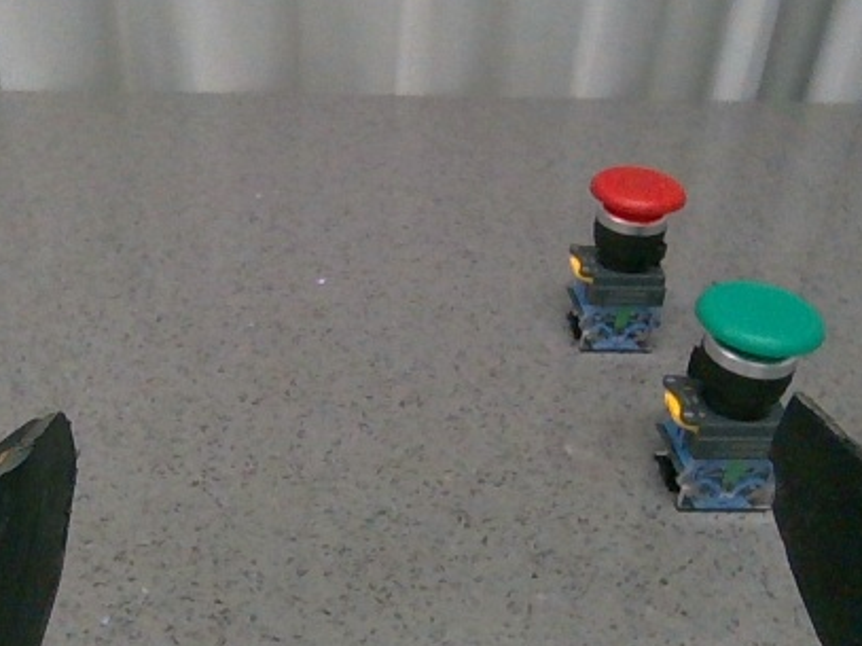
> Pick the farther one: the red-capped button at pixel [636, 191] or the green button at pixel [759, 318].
That's the red-capped button.
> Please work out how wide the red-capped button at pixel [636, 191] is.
It measures about 3.6 cm.
